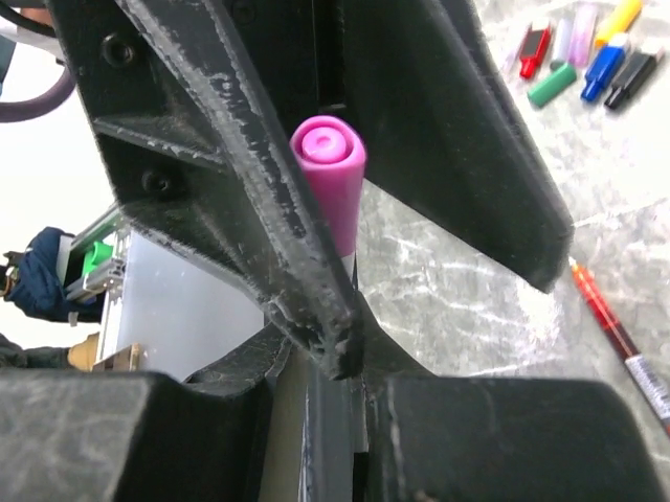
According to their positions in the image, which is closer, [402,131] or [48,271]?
[402,131]

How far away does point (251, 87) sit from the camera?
2.44 inches

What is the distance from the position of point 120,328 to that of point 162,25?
27.53 inches

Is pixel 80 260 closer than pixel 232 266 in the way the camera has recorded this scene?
No

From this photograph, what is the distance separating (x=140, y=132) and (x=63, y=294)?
90.4 cm

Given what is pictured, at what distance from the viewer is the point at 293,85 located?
4.55 inches

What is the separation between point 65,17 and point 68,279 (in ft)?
3.034

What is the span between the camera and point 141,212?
0.102m

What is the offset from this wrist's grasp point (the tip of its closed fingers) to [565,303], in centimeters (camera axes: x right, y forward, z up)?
(13.8, 9.5, -1.4)

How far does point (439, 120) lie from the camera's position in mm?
84

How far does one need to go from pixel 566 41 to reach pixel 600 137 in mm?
78

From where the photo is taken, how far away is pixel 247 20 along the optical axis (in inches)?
4.08

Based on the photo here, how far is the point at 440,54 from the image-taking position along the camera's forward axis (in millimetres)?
78

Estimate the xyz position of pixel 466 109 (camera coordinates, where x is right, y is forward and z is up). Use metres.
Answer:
(0.023, 0.077, 0.026)

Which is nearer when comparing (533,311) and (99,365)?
(533,311)

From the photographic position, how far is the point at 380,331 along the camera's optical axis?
104 mm

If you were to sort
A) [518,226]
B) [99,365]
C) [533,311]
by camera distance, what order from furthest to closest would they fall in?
1. [99,365]
2. [533,311]
3. [518,226]

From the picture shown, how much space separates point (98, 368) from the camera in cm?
63.3

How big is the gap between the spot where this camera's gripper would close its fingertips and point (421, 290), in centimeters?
17.6

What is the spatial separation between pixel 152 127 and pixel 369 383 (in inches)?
2.76

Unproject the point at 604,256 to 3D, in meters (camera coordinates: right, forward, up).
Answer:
(0.152, 0.237, -0.005)

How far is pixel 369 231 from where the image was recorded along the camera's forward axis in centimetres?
36.2

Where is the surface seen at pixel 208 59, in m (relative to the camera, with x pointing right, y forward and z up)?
(-0.020, 0.062, 0.029)

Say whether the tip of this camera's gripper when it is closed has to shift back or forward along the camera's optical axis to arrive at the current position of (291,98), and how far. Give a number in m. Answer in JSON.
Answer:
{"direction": "back", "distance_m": 0.032}

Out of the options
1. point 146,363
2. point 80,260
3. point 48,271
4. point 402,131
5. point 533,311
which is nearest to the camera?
point 402,131

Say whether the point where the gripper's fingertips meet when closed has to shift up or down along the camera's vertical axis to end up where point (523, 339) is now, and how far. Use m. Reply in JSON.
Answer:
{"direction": "down", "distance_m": 0.038}

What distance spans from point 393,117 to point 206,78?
49mm
